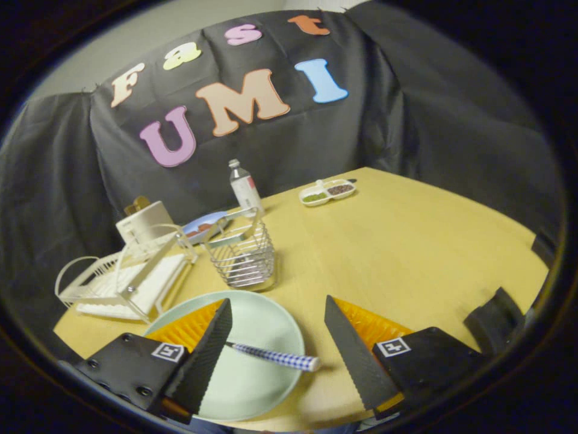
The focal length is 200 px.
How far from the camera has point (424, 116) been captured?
0.59 meters

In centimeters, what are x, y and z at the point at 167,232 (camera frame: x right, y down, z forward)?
(-42.2, 5.7, 58.9)

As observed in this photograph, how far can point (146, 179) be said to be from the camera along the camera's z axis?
2.674 feet

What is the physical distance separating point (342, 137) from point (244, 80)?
54.1 cm

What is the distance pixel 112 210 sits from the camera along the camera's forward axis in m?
0.75

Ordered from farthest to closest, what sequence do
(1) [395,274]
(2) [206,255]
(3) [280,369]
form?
(2) [206,255] > (1) [395,274] > (3) [280,369]

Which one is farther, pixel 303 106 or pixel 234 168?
pixel 303 106

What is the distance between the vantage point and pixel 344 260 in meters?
0.26

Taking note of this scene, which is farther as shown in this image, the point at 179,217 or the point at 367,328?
the point at 179,217

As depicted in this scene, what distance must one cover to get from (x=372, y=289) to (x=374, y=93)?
2.929 ft

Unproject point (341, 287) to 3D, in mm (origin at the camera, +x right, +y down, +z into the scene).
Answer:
(61, 93, 209)

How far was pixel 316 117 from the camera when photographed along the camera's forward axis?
0.74 metres

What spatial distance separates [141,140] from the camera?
0.73 m

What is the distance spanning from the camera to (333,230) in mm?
358

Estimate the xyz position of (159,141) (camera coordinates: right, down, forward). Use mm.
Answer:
(-631, -441, 756)

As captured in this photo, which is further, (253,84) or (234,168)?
(253,84)

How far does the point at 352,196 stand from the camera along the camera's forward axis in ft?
1.67

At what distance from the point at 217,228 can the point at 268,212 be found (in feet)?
1.01

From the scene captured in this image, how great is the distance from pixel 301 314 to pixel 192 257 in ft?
1.14

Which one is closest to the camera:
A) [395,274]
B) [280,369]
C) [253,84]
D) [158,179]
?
[280,369]

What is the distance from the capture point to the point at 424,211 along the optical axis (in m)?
0.30

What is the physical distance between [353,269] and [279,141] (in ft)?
2.39

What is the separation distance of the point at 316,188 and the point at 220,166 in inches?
19.22
